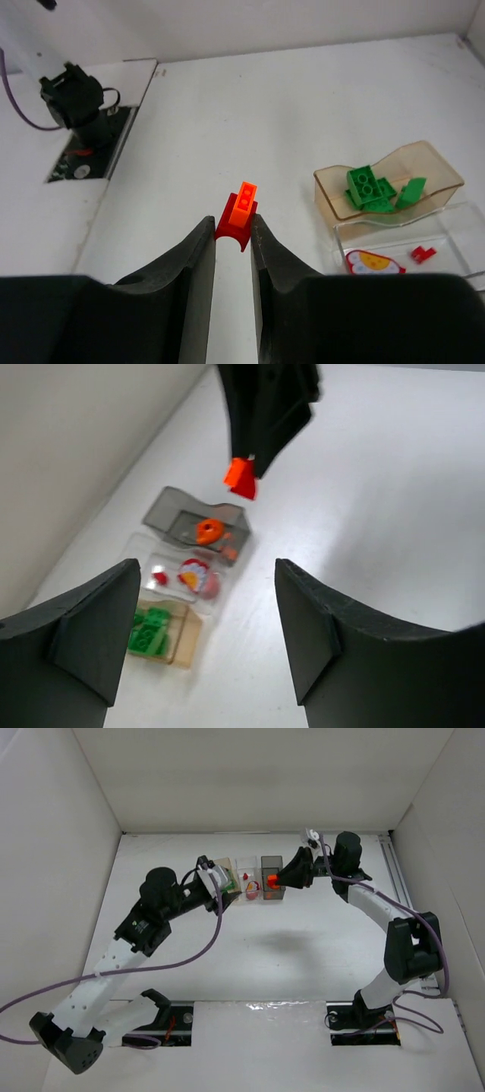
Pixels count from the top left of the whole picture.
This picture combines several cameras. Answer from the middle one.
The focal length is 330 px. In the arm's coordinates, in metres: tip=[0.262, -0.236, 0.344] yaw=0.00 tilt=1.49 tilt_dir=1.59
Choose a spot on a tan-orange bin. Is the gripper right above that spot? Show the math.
Tan-orange bin: at (184, 640)
Spot straight below the gripper: (298, 683)
Error right in the image ≈ -0.154 m
Error up in the image ≈ 0.069 m
Image right, in the arm's axes = (cos(yaw), sin(yaw)) = (cos(0.00), sin(0.00)) = (1.000, 0.000)
Image up, in the arm's axes = (-sin(yaw), cos(yaw)) = (0.000, 1.000)
Move = error right × image right + error up × image up = -0.154 × (1.000, 0.000) + 0.069 × (0.000, 1.000) = (-0.154, 0.069) m
Goal = tip + move = (0.262, -0.236) + (-0.154, 0.069) = (0.108, -0.167) m
Length of the move = √((-0.154)² + 0.069²) = 0.169 m
Lined up (within 0.02 m)? 0.169 ≥ 0.02, so no
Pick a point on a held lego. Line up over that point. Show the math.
Held lego: at (240, 478)
Spot straight below the gripper: (298, 683)
Error right in the image ≈ 0.001 m
Error up in the image ≈ 0.122 m
Image right, in the arm's axes = (cos(yaw), sin(yaw)) = (cos(0.00), sin(0.00)) = (1.000, 0.000)
Image up, in the arm's axes = (-sin(yaw), cos(yaw)) = (0.000, 1.000)
Move = error right × image right + error up × image up = 0.001 × (1.000, 0.000) + 0.122 × (0.000, 1.000) = (0.001, 0.122) m
Goal = tip + move = (0.262, -0.236) + (0.001, 0.122) = (0.263, -0.114) m
Length of the move = √(0.001² + 0.122²) = 0.122 m
Lined up before the move (within 0.02 m)? 0.122 ≥ 0.02, so no
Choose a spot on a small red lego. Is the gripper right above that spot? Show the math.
Small red lego: at (160, 576)
Spot straight below the gripper: (298, 683)
Error right in the image ≈ -0.193 m
Error up in the image ≈ 0.169 m
Image right, in the arm's axes = (cos(yaw), sin(yaw)) = (cos(0.00), sin(0.00)) = (1.000, 0.000)
Image up, in the arm's axes = (-sin(yaw), cos(yaw)) = (0.000, 1.000)
Move = error right × image right + error up × image up = -0.193 × (1.000, 0.000) + 0.169 × (0.000, 1.000) = (-0.193, 0.169) m
Goal = tip + move = (0.262, -0.236) + (-0.193, 0.169) = (0.069, -0.067) m
Length of the move = √((-0.193)² + 0.169²) = 0.257 m
Lined up (within 0.02 m)? 0.257 ≥ 0.02, so no
